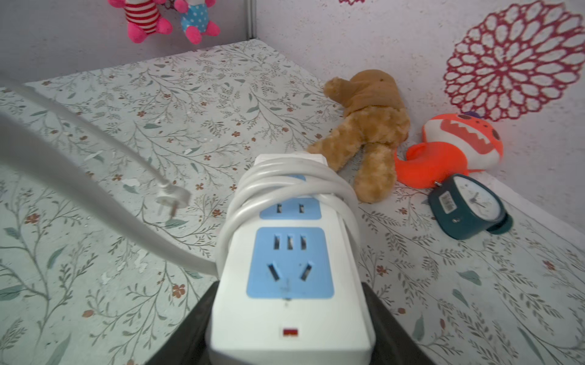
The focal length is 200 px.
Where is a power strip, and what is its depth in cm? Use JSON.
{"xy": [291, 314], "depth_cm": 6.9}
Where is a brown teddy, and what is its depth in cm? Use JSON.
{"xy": [374, 126], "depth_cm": 34.8}
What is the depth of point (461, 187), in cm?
32.9
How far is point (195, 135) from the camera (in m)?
0.417
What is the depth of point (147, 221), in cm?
30.0
